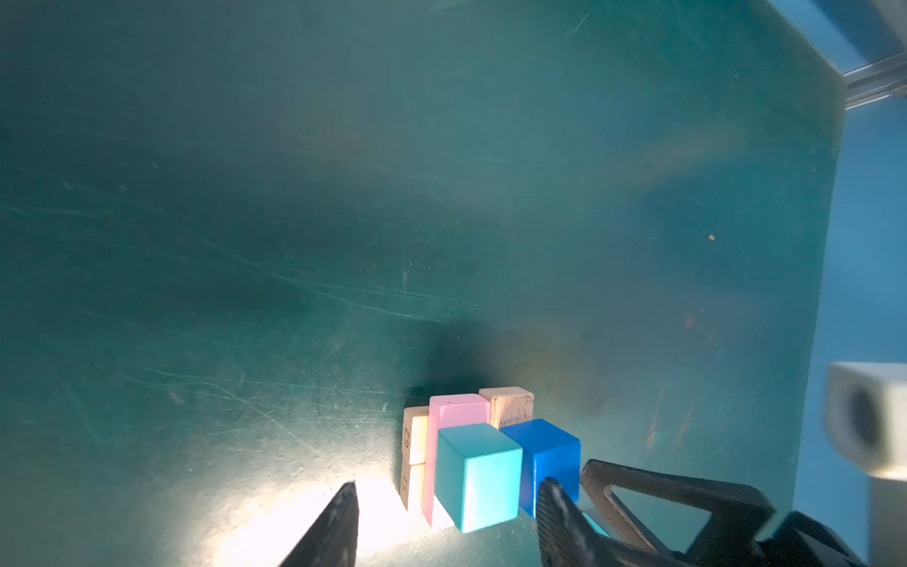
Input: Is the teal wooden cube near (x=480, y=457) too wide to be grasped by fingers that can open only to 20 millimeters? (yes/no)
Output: yes
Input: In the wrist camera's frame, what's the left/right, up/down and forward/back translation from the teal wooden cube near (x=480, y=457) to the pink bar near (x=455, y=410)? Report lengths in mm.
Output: left by 10, up by 10 and forward by 27
